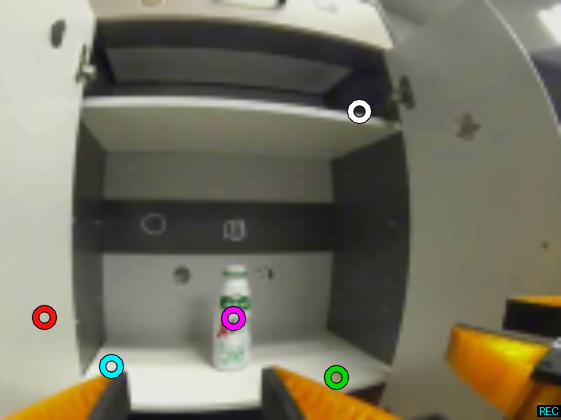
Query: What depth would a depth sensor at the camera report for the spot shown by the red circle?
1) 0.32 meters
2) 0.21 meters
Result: 2)
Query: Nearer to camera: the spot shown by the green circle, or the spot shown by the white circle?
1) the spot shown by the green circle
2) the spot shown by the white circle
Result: 1)
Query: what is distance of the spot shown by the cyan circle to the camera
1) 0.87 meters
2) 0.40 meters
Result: 2)
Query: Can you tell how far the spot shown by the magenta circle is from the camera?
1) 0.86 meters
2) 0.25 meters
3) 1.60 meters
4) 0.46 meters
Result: 4)
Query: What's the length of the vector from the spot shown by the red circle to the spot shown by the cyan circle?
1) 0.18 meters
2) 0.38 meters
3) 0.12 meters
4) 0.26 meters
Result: 4)
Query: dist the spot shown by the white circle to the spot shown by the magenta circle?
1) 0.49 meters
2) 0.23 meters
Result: 1)
